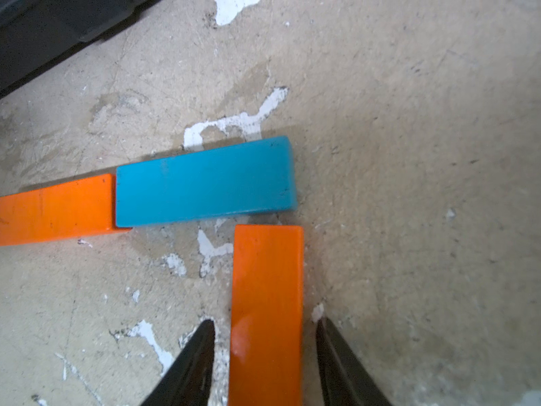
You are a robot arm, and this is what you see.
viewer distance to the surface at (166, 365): 11 cm
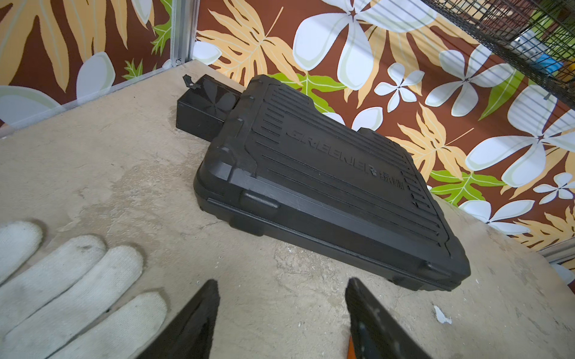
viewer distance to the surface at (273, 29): 45 cm
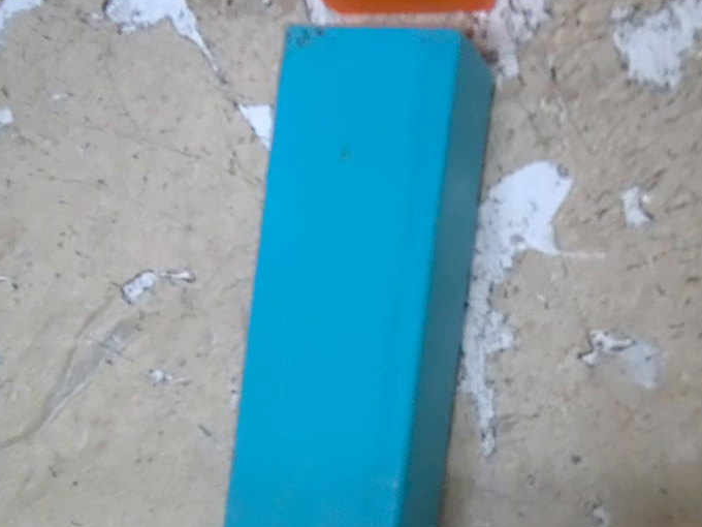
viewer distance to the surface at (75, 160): 16 cm
